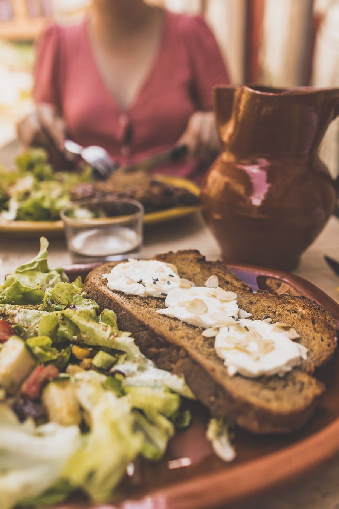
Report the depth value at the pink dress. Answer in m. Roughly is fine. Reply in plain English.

From where the picture was taken, the pink dress is about 1.4 meters away.

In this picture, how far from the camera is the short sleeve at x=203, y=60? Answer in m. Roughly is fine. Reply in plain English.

From the viewpoint of this photo, the short sleeve at x=203, y=60 is 1.4 meters away.

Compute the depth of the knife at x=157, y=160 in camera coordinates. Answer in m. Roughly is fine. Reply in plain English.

The knife at x=157, y=160 sits 1.2 meters from the camera.

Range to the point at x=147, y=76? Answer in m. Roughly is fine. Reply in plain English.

The camera depth at the point at x=147, y=76 is 1.4 meters.

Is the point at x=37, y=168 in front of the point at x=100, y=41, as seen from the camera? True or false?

true

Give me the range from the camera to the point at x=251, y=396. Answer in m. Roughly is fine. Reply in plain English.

The distance between the lens and the point at x=251, y=396 is 0.6 meters.

